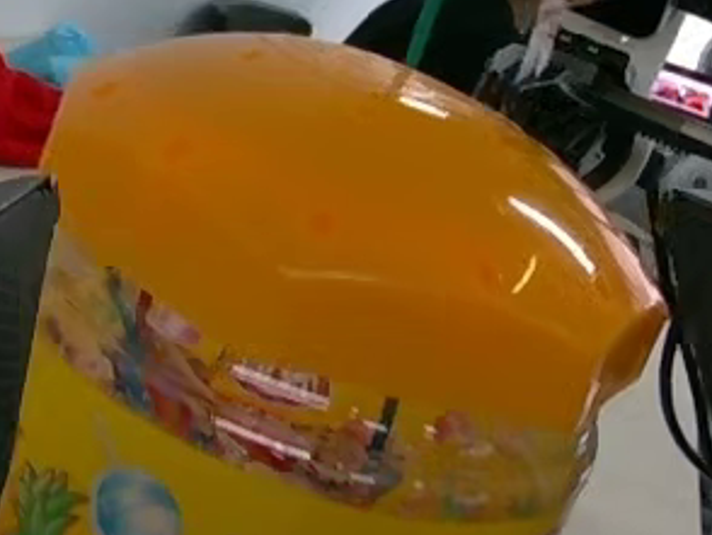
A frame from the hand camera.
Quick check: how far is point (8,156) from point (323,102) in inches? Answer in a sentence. That's roughly 20.5 inches.
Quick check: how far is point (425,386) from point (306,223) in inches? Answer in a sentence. That's roughly 1.3 inches.
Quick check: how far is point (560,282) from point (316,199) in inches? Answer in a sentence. That's roughly 1.8 inches.
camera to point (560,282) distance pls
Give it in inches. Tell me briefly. Estimated at 6.6 inches.
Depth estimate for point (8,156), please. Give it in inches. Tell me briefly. About 25.1 inches from the camera.
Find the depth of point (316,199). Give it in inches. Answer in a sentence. I'd say 6.2 inches.
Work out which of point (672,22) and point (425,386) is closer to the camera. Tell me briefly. Point (425,386).
